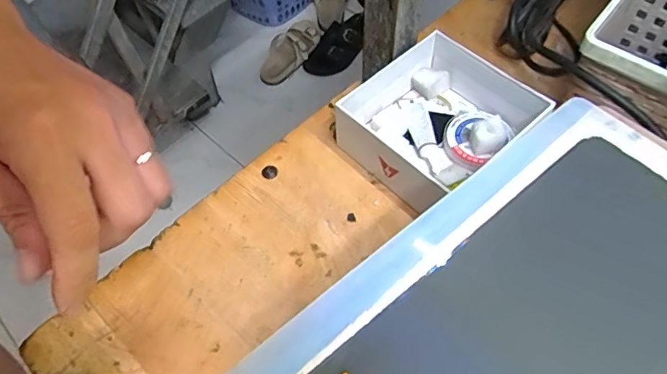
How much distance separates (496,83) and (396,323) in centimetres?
23.2

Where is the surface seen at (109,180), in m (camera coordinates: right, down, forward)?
(-0.102, -0.003, 0.231)

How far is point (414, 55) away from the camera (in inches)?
14.45

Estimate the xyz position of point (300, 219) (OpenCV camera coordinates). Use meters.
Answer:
(-0.022, 0.022, 0.341)

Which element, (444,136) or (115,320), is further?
(444,136)

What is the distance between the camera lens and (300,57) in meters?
1.376

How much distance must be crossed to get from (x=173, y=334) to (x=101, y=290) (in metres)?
0.058

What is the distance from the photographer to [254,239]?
1.096 ft

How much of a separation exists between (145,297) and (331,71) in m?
1.098

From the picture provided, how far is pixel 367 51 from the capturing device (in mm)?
379

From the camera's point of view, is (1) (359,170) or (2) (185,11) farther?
(2) (185,11)

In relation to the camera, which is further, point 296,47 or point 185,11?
point 296,47

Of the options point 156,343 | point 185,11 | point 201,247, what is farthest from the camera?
point 185,11

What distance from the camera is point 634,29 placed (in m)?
0.352

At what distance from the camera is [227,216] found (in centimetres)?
34.5

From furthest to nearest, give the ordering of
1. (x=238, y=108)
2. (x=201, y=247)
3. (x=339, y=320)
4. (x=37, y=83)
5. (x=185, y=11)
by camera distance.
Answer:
(x=238, y=108) → (x=185, y=11) → (x=201, y=247) → (x=37, y=83) → (x=339, y=320)

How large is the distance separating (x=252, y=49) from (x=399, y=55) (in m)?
1.138

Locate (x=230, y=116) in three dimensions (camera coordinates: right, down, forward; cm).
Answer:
(-26.6, -18.1, 131.4)

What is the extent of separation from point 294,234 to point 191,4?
762 millimetres

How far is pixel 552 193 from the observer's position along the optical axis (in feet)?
0.616

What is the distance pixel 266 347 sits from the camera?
0.529 feet

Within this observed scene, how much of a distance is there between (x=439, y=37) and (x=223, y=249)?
0.213 meters

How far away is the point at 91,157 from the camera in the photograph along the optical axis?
0.229 metres
